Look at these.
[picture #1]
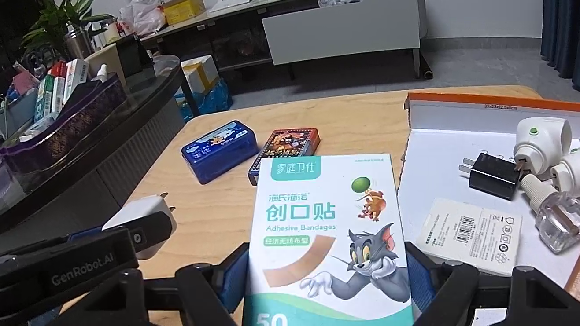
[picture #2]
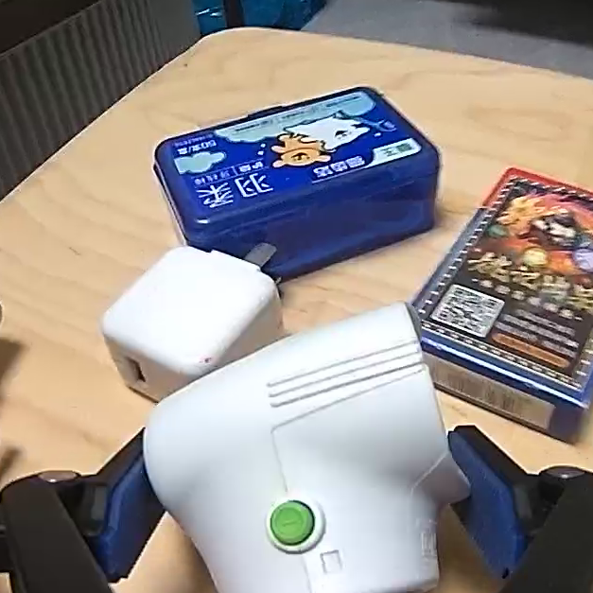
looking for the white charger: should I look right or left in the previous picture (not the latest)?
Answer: right
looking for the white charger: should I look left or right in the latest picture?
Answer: left
